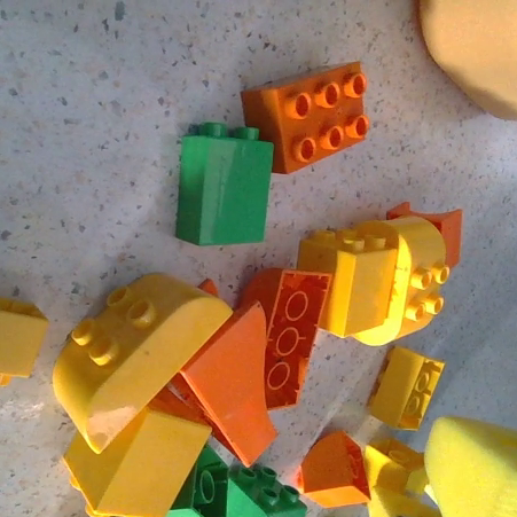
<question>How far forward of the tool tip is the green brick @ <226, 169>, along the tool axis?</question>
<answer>9.0 centimetres.</answer>
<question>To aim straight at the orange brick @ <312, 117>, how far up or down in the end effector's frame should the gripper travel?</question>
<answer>Up: 4.9 centimetres.</answer>
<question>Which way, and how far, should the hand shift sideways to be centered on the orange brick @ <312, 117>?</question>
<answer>Right: 3.9 centimetres.</answer>
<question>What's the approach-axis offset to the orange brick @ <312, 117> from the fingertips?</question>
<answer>11.0 centimetres.</answer>
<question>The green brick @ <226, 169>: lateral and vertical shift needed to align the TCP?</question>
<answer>Right: 0.7 centimetres and up: 3.4 centimetres.</answer>
